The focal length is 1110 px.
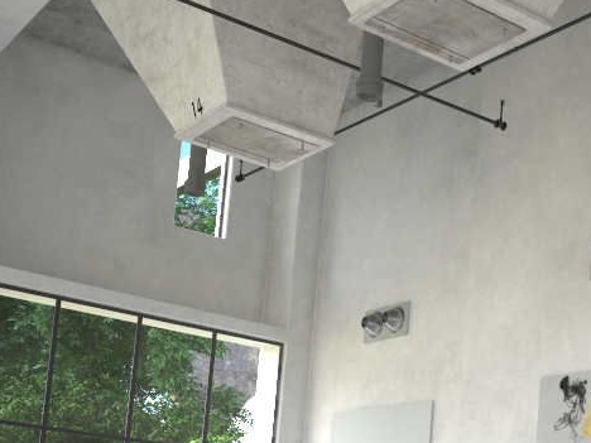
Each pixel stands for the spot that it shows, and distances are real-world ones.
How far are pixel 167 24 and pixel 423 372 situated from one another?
5.45m

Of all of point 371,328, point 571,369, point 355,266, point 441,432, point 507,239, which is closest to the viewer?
point 571,369

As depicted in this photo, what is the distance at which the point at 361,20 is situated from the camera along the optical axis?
9.20 m

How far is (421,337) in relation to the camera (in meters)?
14.5

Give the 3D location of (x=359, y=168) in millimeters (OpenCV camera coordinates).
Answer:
(954, -768, 16894)

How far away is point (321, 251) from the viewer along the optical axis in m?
17.3

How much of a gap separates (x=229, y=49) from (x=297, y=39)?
0.79 metres

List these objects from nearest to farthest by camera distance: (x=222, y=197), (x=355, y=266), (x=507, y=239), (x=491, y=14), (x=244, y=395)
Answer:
(x=491, y=14)
(x=507, y=239)
(x=355, y=266)
(x=222, y=197)
(x=244, y=395)

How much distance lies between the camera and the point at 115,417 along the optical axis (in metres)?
32.8

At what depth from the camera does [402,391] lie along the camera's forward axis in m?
14.6

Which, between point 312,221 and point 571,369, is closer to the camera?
point 571,369

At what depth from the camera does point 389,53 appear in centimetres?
1565

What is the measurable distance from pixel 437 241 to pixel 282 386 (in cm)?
346

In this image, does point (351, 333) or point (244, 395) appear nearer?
point (351, 333)

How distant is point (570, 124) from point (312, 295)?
19.2 feet

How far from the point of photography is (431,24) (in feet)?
29.8

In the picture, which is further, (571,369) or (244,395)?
(244,395)

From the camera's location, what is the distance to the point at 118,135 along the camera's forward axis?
16867 mm

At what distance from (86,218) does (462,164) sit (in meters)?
5.40

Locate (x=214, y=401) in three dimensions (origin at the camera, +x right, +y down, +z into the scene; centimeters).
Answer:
(-288, 626, 3889)

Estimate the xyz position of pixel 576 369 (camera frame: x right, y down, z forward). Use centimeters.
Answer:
(292, 150, 1130)

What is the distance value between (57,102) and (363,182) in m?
4.39

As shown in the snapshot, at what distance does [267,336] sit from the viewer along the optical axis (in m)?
16.5
